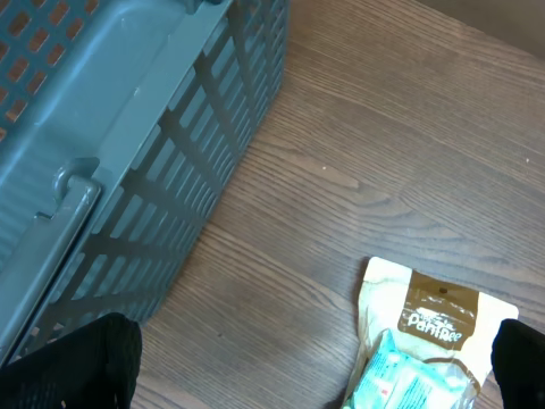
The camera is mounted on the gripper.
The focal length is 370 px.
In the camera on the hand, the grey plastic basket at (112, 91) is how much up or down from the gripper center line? 0.4 cm up.
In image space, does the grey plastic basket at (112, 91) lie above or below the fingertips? Above.
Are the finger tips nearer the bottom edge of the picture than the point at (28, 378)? No.
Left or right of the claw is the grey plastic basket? Left.
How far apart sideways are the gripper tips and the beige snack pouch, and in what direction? 11.7 cm right.
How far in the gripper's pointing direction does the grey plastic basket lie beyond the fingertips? ~37.1 cm.
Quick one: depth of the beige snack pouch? ~35.5 cm.
